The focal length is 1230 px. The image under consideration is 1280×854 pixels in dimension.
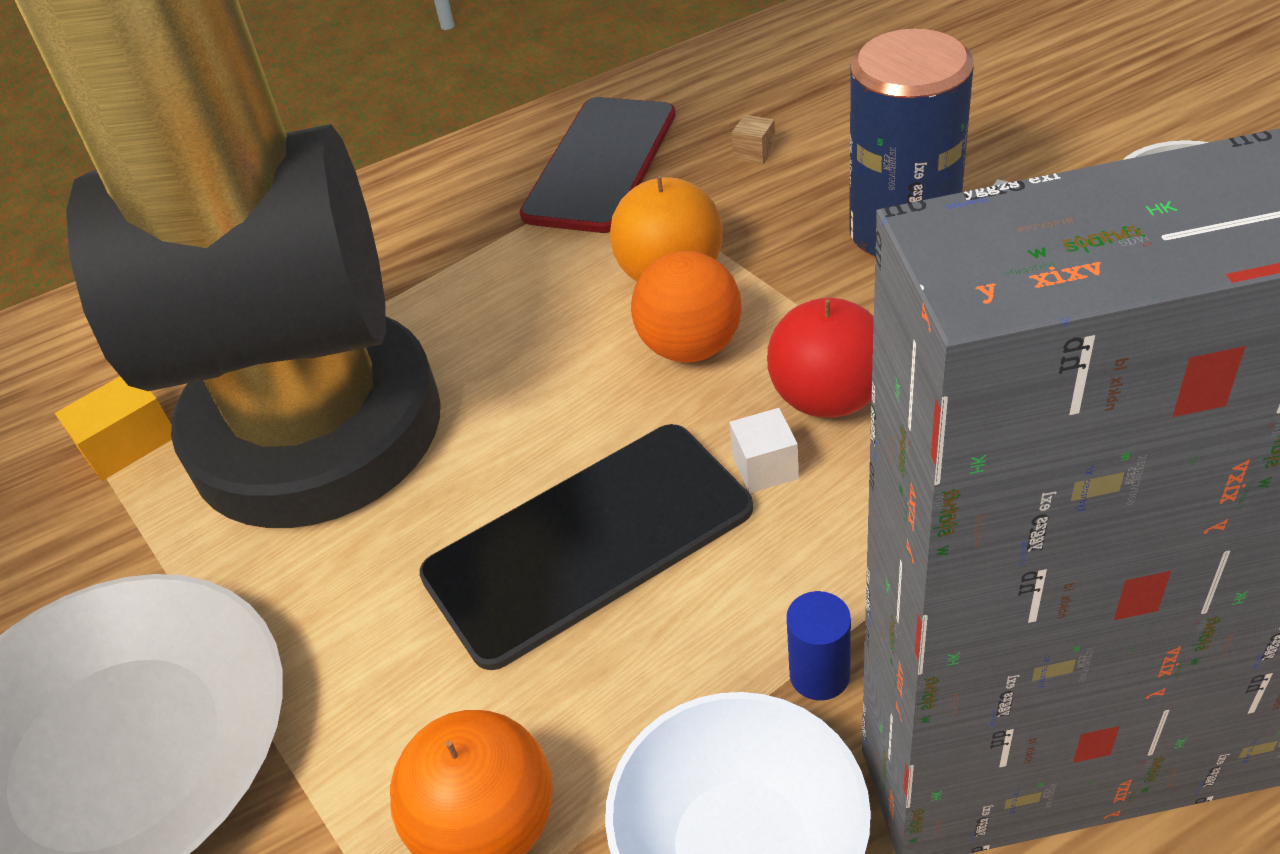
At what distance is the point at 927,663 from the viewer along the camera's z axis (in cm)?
38.2

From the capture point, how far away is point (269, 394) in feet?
2.030

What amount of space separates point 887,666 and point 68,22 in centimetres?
40.0

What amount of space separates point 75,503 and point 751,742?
16.08 inches

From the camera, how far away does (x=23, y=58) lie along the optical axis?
2.582 meters

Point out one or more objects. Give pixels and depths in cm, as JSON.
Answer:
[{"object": "cylinder", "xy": [819, 645], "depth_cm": 51.5}]

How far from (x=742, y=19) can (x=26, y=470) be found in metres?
0.607

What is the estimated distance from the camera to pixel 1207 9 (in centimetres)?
89.1

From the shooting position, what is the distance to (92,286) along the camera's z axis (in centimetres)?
55.4

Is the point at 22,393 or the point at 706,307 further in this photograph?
the point at 22,393

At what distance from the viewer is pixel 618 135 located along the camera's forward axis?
2.805 ft

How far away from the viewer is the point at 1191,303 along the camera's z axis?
0.286m

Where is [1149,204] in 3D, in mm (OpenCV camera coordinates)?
(127, -56, 307)

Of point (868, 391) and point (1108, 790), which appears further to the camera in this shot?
point (868, 391)

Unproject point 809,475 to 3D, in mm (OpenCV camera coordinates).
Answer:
(88, 25, 637)

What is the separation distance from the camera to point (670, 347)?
2.208 feet

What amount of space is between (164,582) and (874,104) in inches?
17.54

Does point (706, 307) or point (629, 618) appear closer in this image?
point (629, 618)
